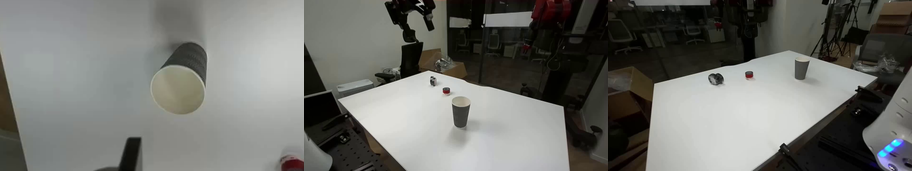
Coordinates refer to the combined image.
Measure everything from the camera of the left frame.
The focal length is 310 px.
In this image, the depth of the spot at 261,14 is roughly 0.515 m.
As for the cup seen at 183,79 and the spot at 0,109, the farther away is the spot at 0,109.
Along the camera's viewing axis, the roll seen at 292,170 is 0.609 m out.
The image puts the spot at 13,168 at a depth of 1.785 m.
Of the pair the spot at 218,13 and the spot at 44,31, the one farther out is the spot at 44,31.
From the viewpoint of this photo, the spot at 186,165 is 0.728 m away.
